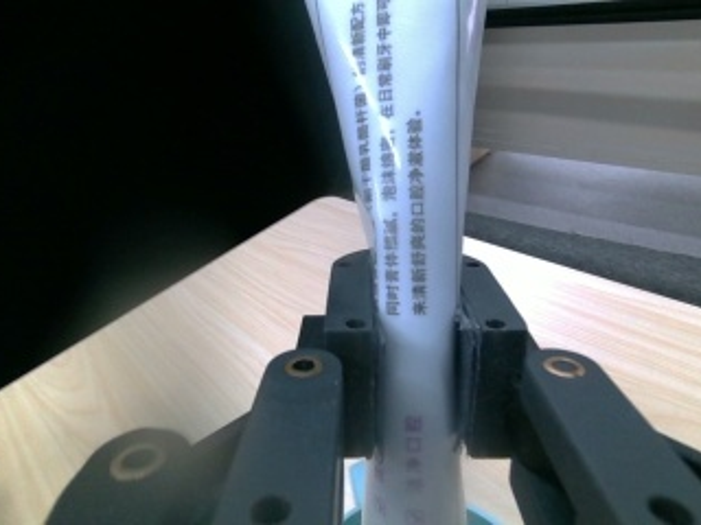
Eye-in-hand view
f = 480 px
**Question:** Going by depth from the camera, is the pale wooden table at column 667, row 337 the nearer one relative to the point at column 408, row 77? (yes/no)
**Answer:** no

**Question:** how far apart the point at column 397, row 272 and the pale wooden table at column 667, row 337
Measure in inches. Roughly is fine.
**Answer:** 13

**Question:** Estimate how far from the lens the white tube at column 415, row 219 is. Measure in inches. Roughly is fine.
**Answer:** 3

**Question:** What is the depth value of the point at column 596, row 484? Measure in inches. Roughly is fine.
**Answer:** 2

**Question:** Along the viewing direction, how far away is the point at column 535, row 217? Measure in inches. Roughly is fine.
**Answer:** 63

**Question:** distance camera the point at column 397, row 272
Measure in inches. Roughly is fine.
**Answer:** 3

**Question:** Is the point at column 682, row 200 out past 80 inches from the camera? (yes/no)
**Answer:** no

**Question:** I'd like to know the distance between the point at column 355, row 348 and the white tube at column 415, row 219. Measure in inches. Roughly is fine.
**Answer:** 1

